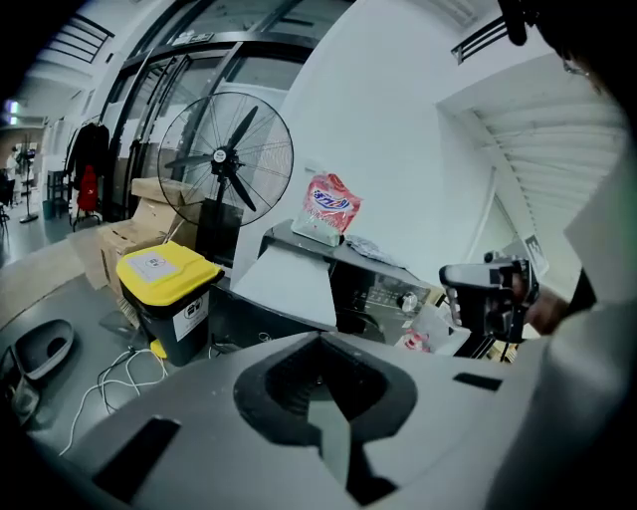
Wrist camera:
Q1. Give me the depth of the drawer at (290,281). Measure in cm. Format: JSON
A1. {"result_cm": 29.6}

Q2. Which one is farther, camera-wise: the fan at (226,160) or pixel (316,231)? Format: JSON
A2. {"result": "fan at (226,160)"}

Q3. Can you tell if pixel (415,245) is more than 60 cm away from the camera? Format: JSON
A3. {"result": true}

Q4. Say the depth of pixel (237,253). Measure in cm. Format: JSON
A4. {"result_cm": 113.5}

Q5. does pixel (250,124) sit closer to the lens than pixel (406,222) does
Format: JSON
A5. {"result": true}

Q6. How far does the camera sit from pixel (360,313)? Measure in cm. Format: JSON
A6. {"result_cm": 44.3}

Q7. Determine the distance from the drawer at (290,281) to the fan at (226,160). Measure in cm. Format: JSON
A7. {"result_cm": 77.2}

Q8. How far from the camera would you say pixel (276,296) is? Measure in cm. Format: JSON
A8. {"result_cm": 23.8}

